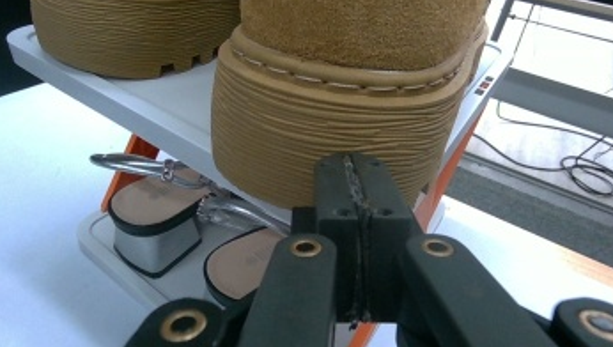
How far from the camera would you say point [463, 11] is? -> Estimated at 12.0 cm.
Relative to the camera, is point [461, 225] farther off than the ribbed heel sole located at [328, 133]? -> yes
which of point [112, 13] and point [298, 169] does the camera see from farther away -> Point [112, 13], by depth.
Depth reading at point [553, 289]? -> Its depth is about 32.9 cm.
